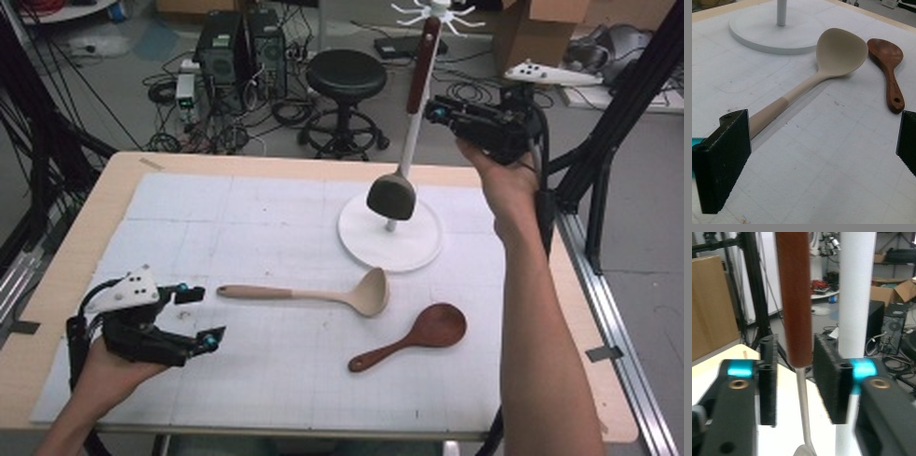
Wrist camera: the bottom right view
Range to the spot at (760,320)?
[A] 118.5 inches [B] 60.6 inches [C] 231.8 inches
[B] 60.6 inches

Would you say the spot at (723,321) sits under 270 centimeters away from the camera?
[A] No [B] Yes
[B] Yes

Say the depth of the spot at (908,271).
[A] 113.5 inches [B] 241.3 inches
[A] 113.5 inches

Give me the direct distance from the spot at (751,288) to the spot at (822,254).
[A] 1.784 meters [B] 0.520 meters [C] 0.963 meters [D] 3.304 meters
[A] 1.784 meters

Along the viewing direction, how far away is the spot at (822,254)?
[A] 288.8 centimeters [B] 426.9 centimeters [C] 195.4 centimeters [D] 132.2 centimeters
[A] 288.8 centimeters

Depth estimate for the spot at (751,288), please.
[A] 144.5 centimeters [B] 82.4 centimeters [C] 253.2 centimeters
[A] 144.5 centimeters

